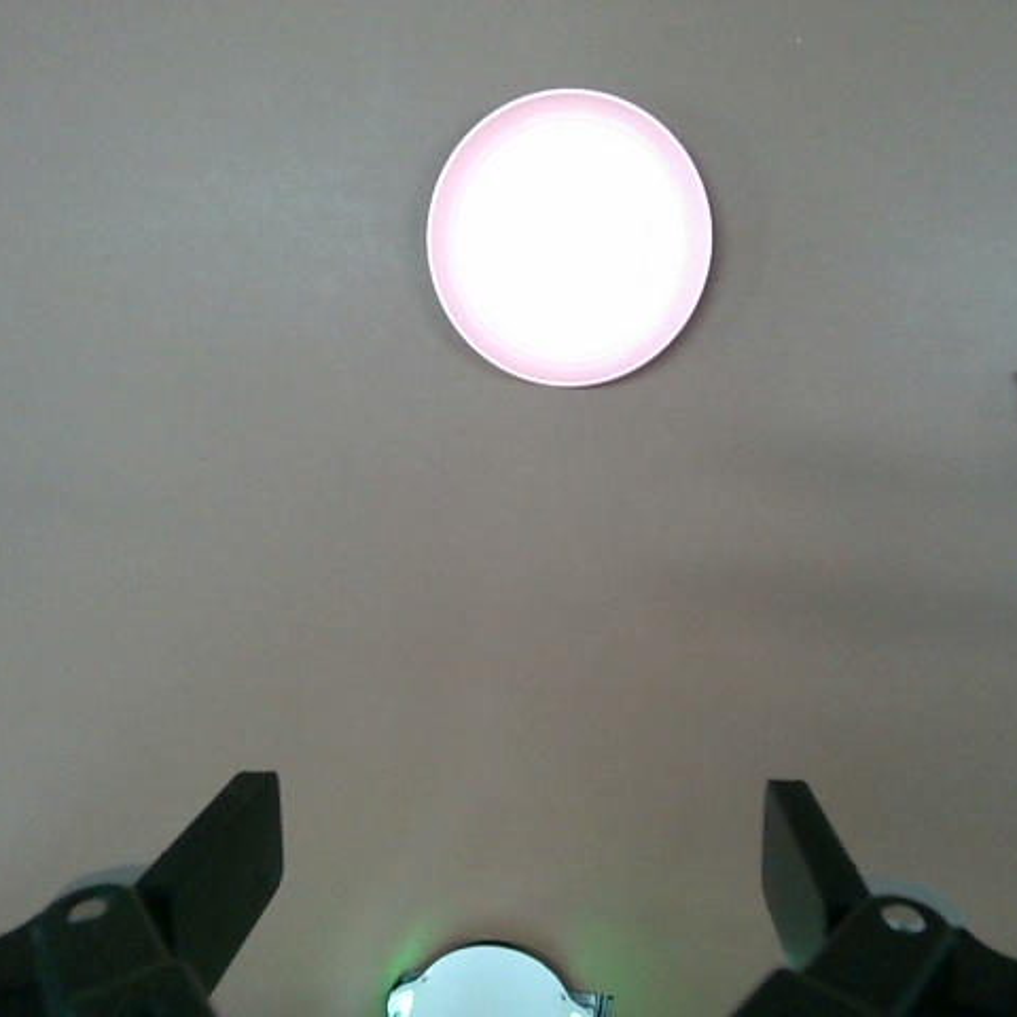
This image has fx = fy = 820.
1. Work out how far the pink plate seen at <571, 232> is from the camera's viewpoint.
585 mm
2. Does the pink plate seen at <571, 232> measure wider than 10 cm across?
Yes
